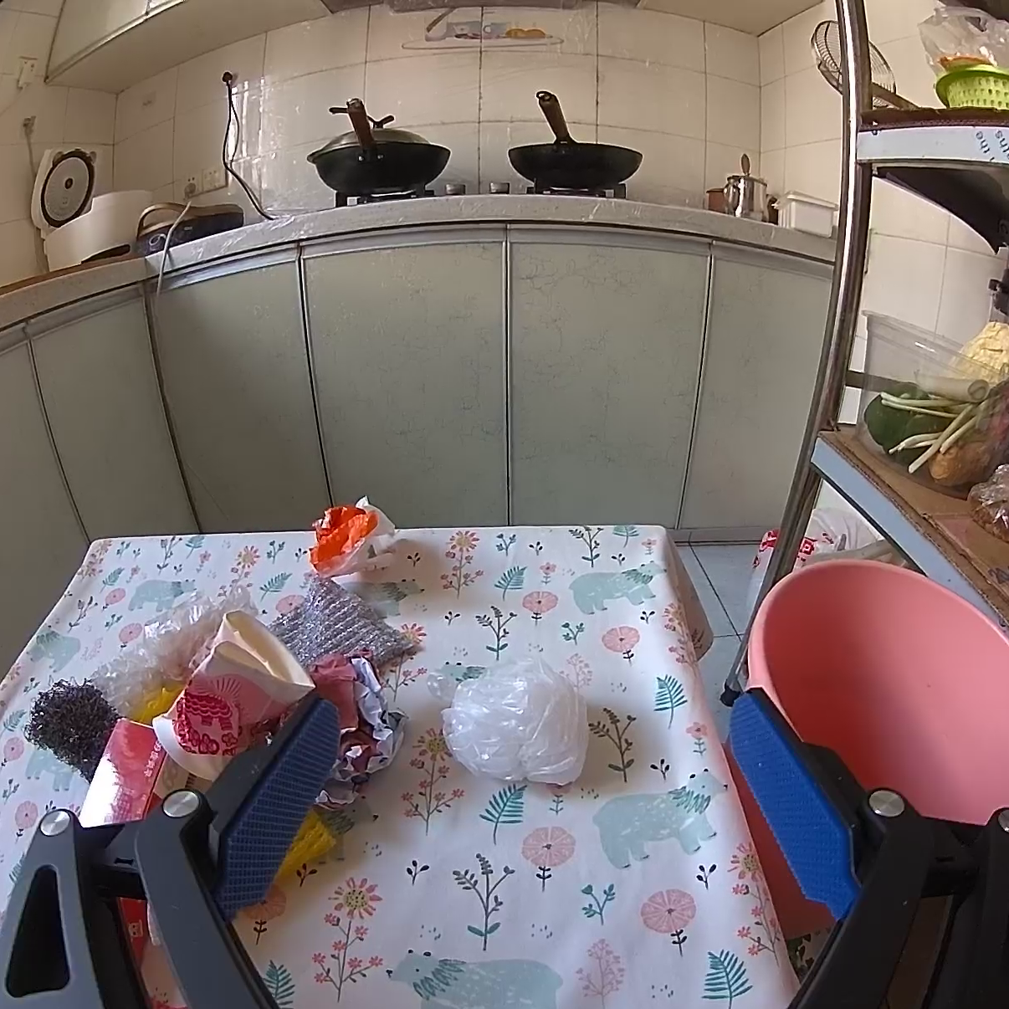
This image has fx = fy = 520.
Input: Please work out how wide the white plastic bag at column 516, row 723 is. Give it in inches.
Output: 2.5 inches
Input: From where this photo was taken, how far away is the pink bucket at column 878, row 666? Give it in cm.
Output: 32.9 centimeters
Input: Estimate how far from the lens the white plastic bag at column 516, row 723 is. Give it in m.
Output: 0.211 meters
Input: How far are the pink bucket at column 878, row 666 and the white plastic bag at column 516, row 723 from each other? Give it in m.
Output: 0.299 meters
